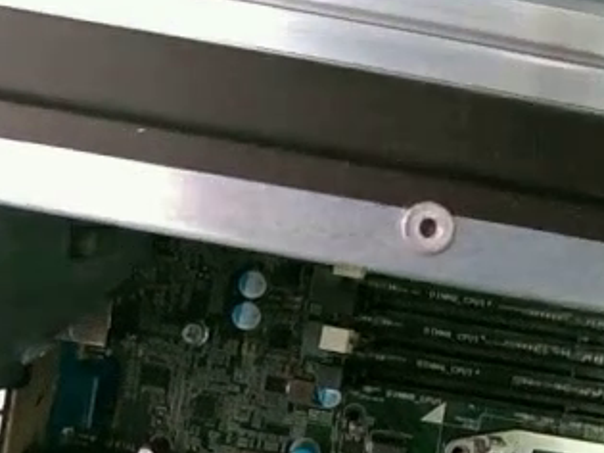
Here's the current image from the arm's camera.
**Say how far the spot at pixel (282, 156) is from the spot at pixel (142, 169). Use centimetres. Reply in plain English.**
My estimate is 1.3 cm.

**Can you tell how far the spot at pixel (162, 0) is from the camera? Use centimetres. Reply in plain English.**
Close to 25.1 cm.

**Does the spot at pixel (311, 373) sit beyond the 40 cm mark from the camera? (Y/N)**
N

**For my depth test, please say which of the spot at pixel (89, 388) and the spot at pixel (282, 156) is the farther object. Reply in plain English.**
The spot at pixel (89, 388) is farther.

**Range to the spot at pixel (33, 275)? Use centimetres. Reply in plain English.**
Its depth is about 12.6 cm.

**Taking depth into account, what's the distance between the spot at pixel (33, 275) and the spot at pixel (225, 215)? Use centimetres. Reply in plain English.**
The distance is about 6.5 cm.

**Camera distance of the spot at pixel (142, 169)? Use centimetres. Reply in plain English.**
It's 7.4 cm away.

